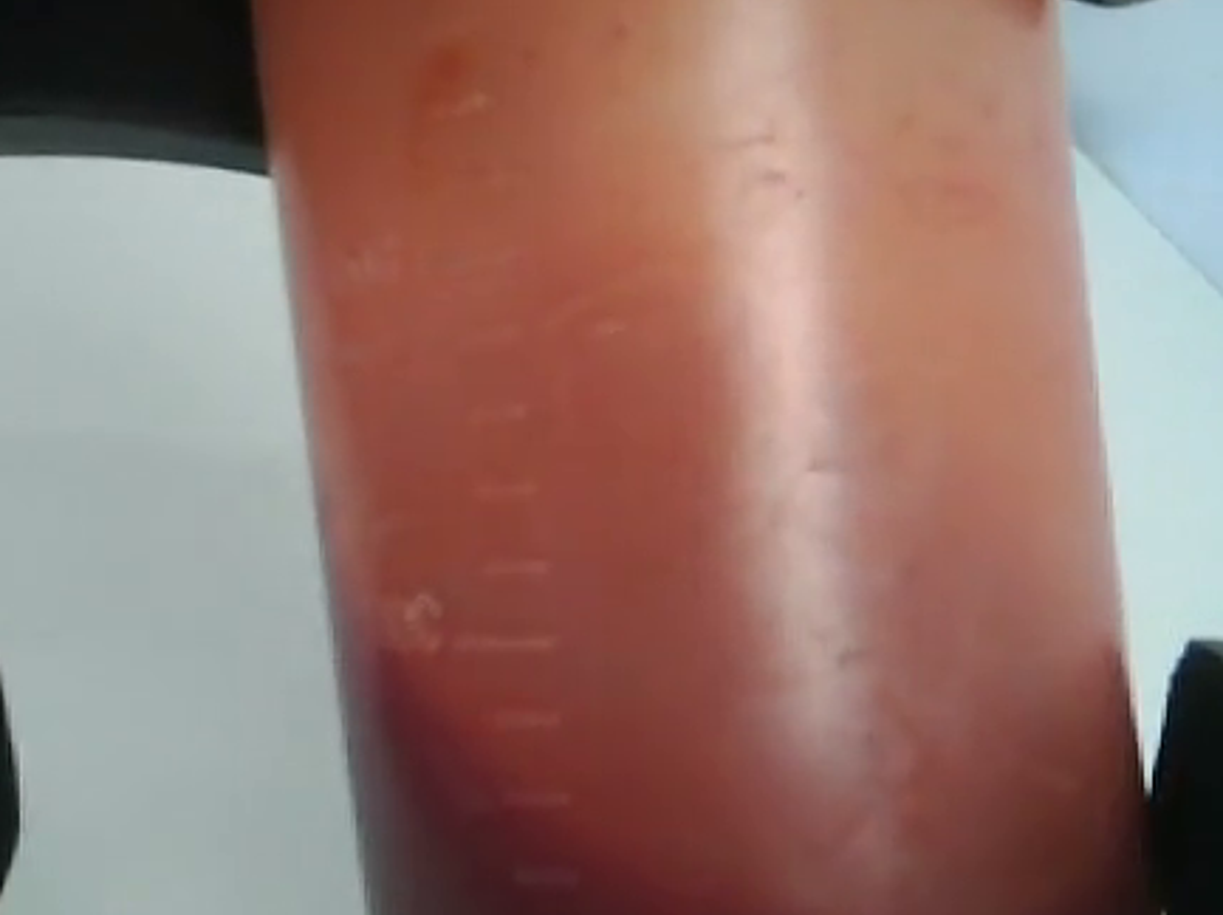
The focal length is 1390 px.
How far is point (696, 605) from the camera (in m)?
0.079
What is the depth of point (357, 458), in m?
0.088
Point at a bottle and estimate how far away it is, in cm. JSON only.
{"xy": [665, 105], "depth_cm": 7.9}
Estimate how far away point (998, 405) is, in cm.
8.4
